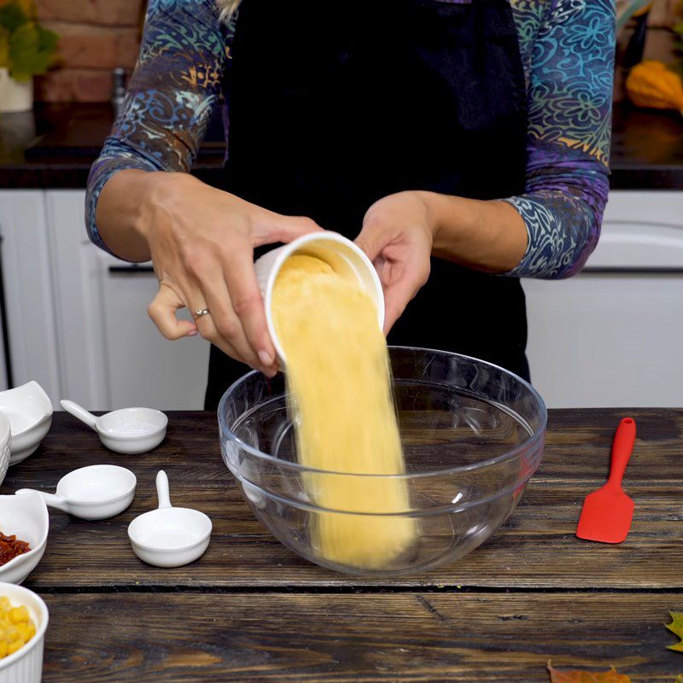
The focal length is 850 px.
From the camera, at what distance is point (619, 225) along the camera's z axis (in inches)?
77.5

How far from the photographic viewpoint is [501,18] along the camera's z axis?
50.6 inches

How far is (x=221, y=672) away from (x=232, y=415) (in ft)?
1.08

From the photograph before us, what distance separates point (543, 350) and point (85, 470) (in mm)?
1365

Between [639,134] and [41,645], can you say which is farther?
[639,134]

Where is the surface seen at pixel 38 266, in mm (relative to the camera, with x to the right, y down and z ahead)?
(-702, -173, 1983)

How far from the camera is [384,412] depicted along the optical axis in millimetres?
889

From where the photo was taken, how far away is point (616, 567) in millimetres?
875

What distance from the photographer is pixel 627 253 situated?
2.00 m

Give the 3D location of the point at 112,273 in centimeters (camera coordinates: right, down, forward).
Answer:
(-54, -16, 200)

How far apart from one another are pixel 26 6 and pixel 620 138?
1.60 metres

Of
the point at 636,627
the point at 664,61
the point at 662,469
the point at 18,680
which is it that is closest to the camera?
the point at 18,680

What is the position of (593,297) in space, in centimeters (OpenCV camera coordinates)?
(61, -11, 205)

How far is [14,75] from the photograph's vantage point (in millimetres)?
2324

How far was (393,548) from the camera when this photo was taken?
84 cm

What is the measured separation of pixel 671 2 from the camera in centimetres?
242

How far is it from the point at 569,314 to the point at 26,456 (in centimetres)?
139

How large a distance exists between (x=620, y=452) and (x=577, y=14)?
659 mm

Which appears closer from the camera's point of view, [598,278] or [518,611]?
[518,611]

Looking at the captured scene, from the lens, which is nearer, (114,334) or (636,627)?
(636,627)

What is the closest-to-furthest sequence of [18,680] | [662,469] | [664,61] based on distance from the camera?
[18,680] < [662,469] < [664,61]

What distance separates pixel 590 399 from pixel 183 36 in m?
1.39

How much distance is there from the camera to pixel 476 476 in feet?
2.71
